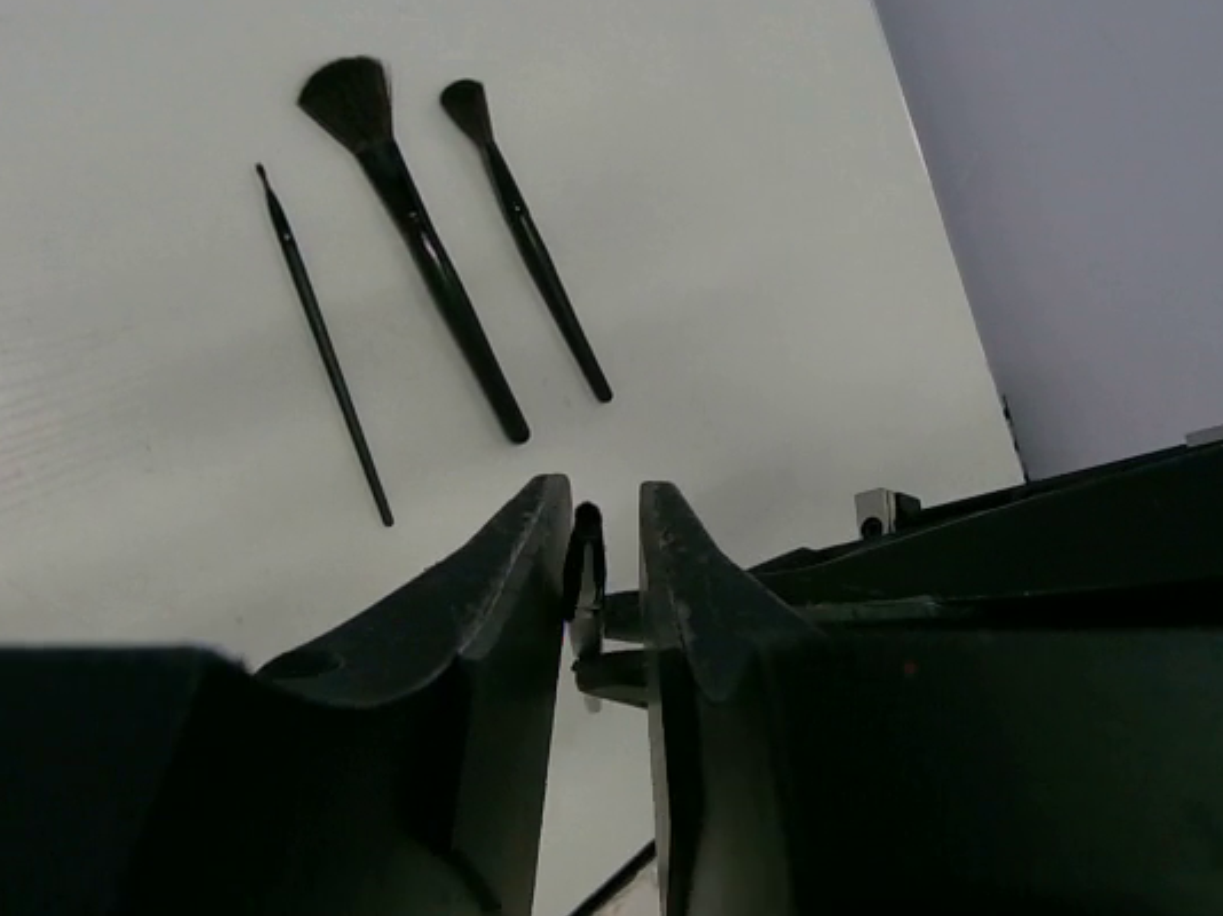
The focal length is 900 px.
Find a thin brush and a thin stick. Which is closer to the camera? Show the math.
Thin brush: pixel (461, 99), depth ≈ 43.0 cm
Thin stick: pixel (273, 207), depth ≈ 37.1 cm
Compare the depths: 37.1 < 43.0
Closer to the camera: thin stick
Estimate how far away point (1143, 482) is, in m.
0.155
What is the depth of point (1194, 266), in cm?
64.1
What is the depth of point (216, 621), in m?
0.336
